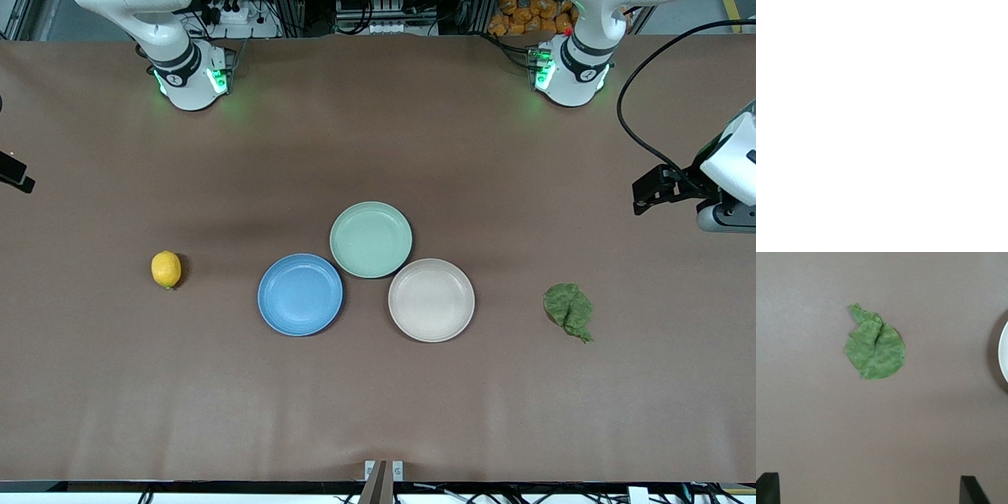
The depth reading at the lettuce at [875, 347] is 571 millimeters.
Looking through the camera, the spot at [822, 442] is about 606 millimeters away.
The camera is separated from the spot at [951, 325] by 567 millimeters.
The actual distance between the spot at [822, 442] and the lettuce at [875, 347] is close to 216 millimeters.
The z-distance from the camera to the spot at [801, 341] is 577 millimeters.
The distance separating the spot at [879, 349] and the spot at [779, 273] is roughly 228 millimeters.
